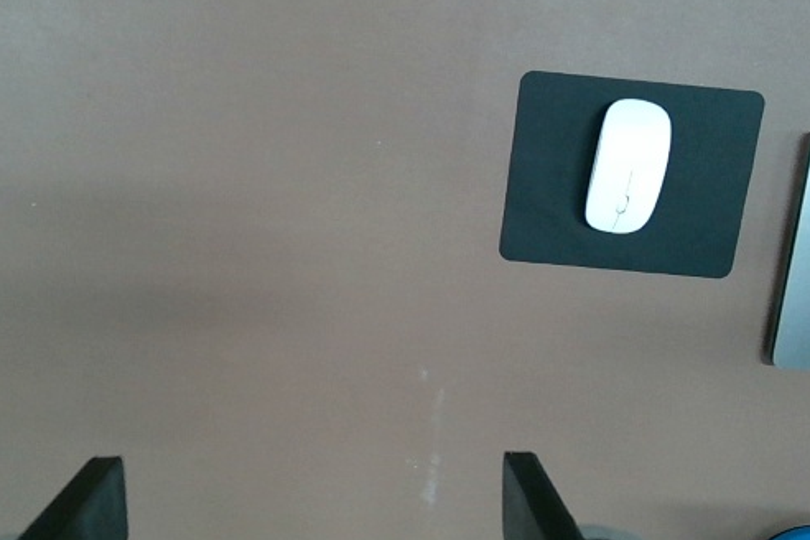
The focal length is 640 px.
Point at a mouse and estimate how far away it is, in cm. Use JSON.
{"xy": [626, 165], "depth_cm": 52.0}
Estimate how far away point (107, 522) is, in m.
0.140
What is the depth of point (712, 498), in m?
0.604
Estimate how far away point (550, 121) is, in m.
0.537
